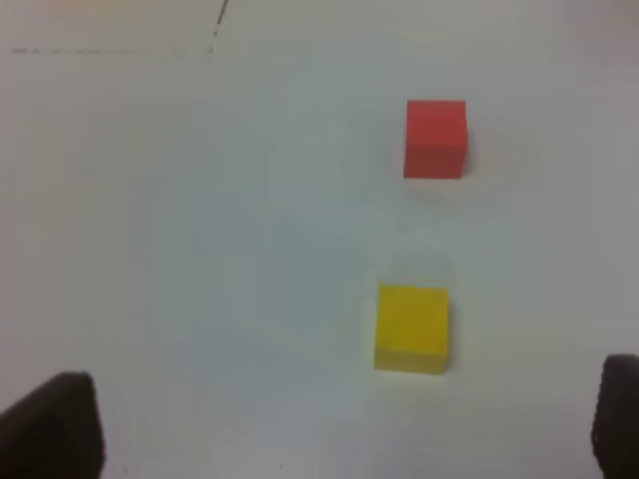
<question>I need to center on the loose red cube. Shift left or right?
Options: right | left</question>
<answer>right</answer>
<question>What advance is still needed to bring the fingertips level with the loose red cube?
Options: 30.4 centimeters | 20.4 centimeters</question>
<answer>30.4 centimeters</answer>
